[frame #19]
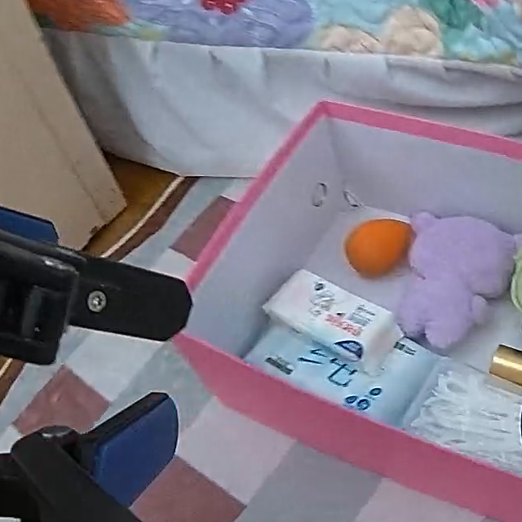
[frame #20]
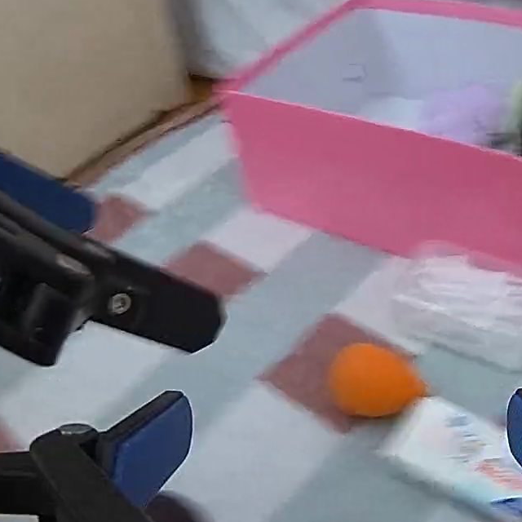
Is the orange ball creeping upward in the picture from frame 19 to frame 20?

No

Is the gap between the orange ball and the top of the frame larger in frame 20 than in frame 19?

Yes

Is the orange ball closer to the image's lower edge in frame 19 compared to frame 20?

No

